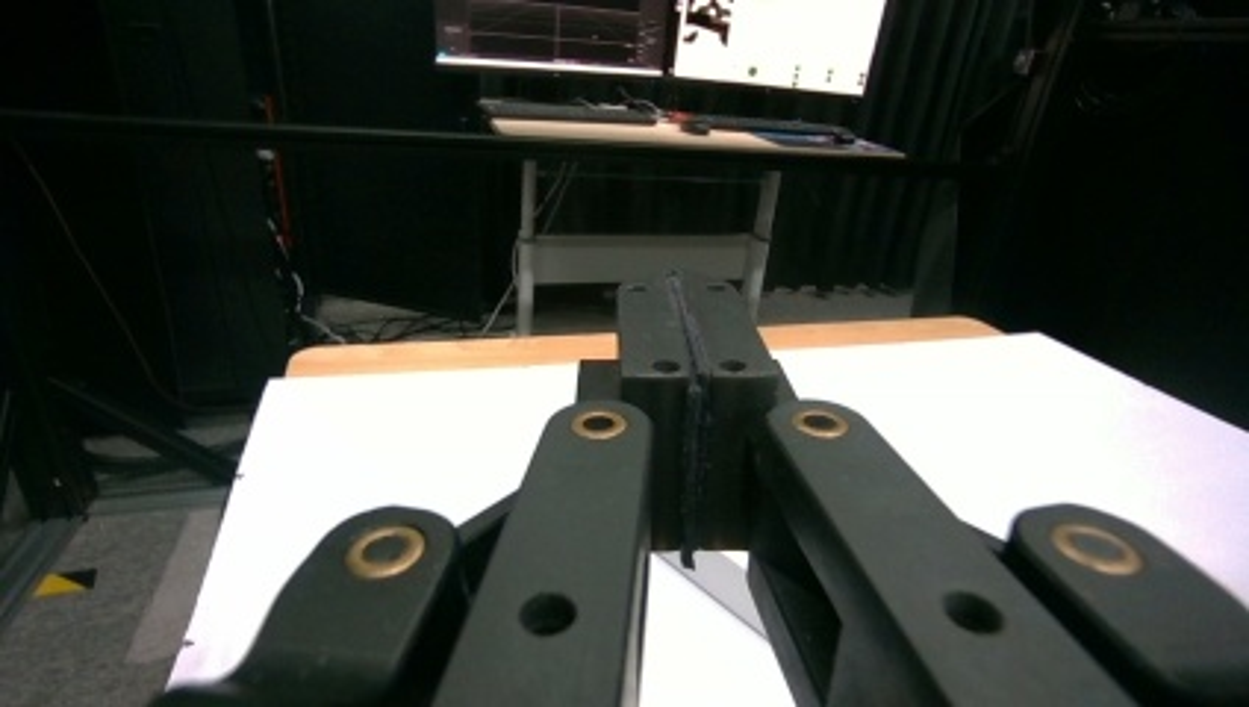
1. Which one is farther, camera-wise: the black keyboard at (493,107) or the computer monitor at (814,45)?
the computer monitor
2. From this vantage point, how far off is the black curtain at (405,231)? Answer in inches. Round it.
85 in
